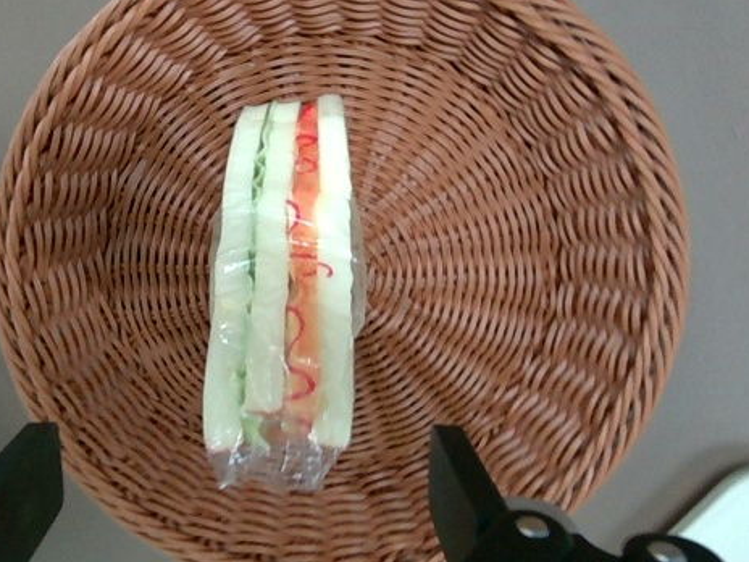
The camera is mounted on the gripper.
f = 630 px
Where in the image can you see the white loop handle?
No white loop handle in view
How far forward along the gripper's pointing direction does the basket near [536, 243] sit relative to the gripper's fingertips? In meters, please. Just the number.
0.137
